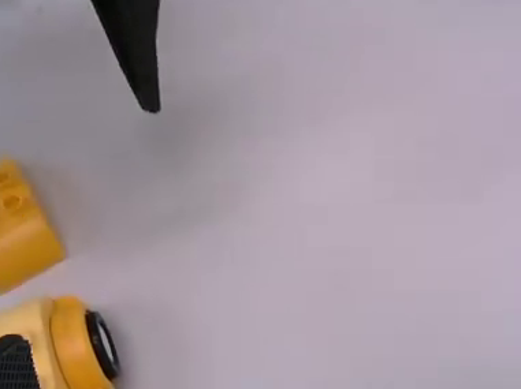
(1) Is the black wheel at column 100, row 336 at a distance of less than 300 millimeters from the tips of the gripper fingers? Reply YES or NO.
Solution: YES
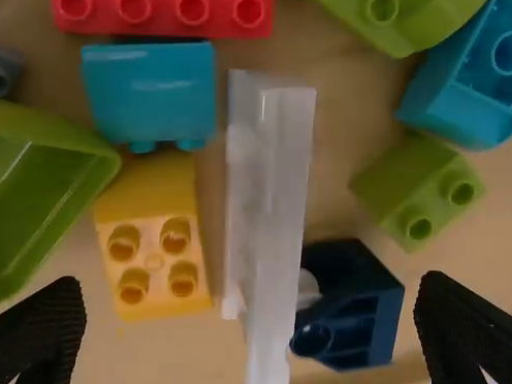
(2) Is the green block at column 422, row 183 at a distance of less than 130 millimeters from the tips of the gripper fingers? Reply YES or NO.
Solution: YES
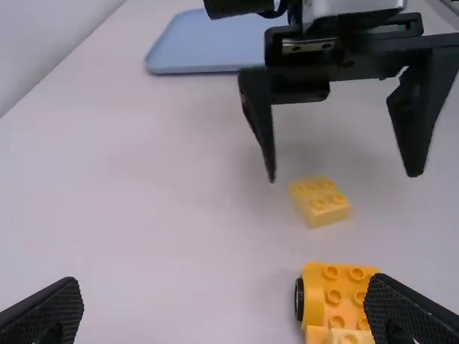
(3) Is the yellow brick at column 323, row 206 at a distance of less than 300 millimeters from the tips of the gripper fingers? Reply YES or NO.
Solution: YES
